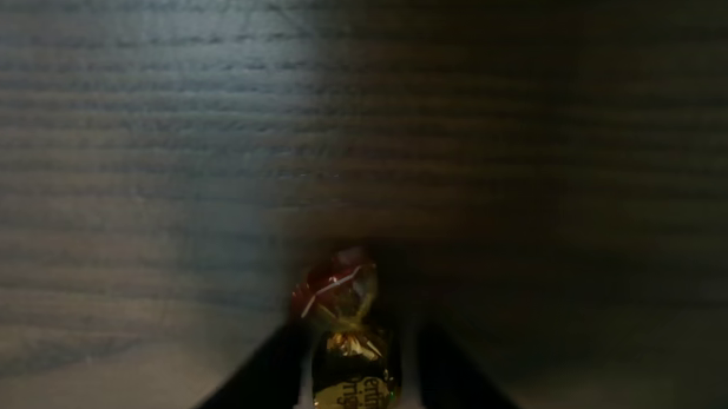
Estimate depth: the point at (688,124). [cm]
~7.3 cm

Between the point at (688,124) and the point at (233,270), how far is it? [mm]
~98 mm

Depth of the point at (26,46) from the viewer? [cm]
~6.9 cm

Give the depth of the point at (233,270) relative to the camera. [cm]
~8.9 cm

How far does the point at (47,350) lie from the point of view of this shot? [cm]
~10.1 cm

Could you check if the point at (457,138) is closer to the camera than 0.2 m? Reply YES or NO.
YES

